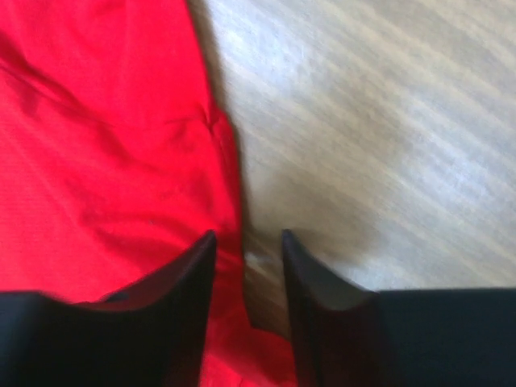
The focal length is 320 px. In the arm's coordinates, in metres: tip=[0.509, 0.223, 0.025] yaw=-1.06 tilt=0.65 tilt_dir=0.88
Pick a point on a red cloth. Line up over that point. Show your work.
Red cloth: pixel (118, 171)
Spot straight below the gripper: (250, 233)
Offset right in the image ≈ -0.065 m
Offset up in the image ≈ 0.029 m
Image right, in the arm's axes = (cos(yaw), sin(yaw)) = (cos(-1.06), sin(-1.06)) = (0.489, -0.872)
Image up, in the arm's axes = (-sin(yaw), cos(yaw)) = (0.872, 0.489)
Move = offset right · image right + offset up · image up = -0.065 · (0.489, -0.872) + 0.029 · (0.872, 0.489) = (-0.006, 0.071) m
New position = tip + move = (0.509, 0.223) + (-0.006, 0.071) = (0.503, 0.294) m
Distance to move = √((-0.006)² + 0.071²) = 0.071 m
Lined up before the move (within 0.02 m)? 0.071 ≥ 0.02, so no
